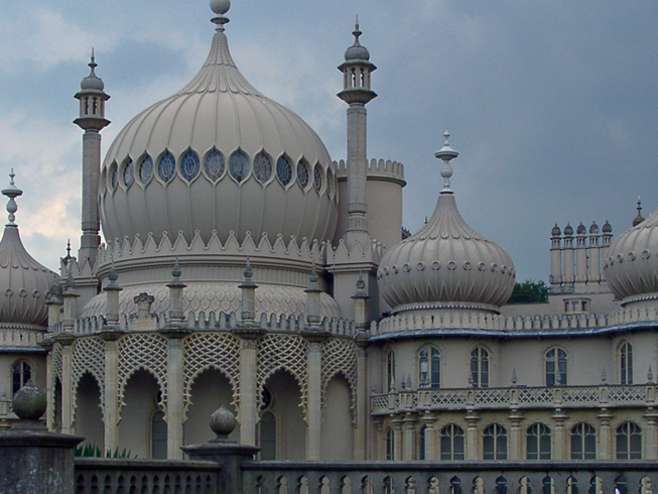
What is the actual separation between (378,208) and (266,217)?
15.5ft

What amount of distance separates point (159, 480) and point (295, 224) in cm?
2527

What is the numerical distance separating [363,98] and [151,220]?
7.61 metres

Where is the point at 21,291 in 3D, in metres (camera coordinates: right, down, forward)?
(-10.18, 1.49, 48.35)

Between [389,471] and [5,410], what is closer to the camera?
[389,471]

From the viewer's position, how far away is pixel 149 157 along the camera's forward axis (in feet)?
147

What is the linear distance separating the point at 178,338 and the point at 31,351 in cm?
865

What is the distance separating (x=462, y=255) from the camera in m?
42.9

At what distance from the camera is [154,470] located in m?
20.2

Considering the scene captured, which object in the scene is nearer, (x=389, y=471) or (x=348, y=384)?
(x=389, y=471)

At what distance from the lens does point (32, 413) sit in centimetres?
1741

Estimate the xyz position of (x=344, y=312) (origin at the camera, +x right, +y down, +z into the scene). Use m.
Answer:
(0.46, 1.98, 44.74)

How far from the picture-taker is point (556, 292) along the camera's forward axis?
56.0m

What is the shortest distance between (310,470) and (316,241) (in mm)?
24453

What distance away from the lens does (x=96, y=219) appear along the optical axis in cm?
4859

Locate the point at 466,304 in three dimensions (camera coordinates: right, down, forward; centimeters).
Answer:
(402, 170, 4309)

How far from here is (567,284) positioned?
5764 centimetres

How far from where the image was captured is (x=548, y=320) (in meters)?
42.7

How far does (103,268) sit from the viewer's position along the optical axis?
4600 cm

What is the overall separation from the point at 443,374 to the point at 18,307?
587 inches
